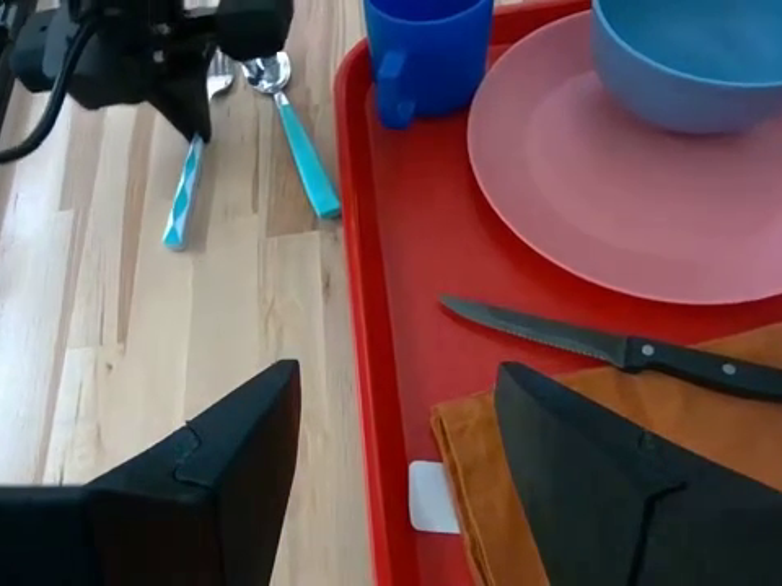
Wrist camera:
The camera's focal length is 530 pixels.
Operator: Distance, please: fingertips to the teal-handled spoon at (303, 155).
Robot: 30.9 centimeters.
